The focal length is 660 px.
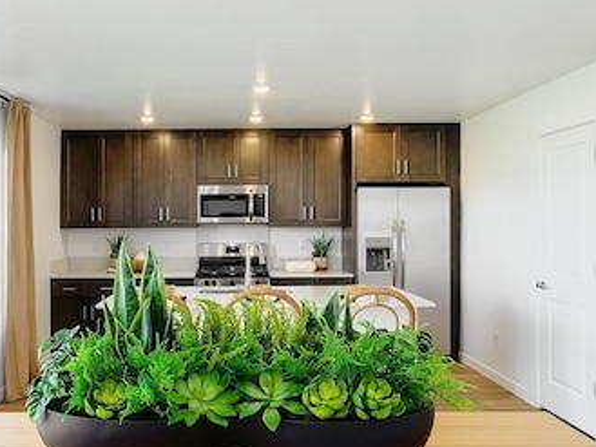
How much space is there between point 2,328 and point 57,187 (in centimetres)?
191

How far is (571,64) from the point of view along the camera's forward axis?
4287 millimetres

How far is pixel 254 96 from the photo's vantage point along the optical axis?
5.10 m

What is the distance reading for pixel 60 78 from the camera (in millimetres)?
4345

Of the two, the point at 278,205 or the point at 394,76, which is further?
the point at 278,205

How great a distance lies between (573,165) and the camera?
4.59m

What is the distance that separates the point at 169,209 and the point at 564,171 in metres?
3.68

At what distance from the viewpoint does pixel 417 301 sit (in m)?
3.97

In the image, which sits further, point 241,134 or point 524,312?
point 241,134

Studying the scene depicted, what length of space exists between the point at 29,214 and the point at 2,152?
0.57 meters

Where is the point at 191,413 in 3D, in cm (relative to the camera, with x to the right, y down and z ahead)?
(-16, 29, 99)

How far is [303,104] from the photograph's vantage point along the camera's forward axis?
17.9ft

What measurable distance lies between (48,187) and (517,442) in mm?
5631

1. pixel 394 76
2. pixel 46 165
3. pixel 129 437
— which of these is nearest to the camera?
pixel 129 437

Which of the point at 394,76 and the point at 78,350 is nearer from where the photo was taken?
the point at 78,350

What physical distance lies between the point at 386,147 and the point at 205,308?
5575 mm

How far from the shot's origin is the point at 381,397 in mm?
1029

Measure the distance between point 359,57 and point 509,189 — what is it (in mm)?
2197

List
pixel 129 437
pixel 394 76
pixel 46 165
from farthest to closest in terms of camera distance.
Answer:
pixel 46 165, pixel 394 76, pixel 129 437

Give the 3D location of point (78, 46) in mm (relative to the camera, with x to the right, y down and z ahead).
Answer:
(-1211, -977, 3551)

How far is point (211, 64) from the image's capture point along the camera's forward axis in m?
4.02

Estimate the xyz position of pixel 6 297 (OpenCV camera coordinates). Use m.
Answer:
(-2.27, 0.58, 4.92)

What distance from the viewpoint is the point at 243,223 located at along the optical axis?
6.79m
